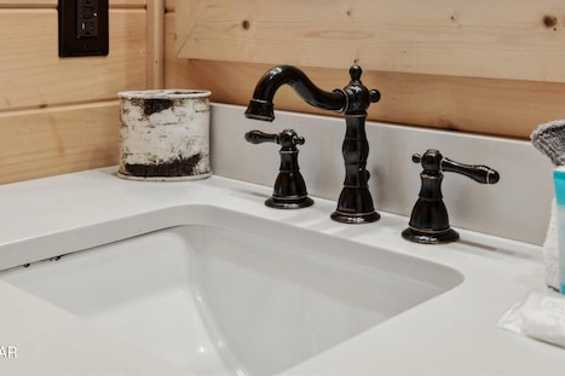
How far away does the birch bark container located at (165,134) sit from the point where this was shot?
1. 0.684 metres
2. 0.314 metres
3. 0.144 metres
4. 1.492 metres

4

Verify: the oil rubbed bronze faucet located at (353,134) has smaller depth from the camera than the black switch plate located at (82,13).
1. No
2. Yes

2

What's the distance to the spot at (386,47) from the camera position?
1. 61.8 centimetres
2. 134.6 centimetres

2

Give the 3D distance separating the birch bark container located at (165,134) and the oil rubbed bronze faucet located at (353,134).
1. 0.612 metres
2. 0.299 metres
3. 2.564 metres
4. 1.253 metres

2

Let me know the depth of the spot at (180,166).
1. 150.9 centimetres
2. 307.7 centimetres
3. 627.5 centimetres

1

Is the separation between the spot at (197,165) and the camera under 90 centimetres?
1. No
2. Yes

1

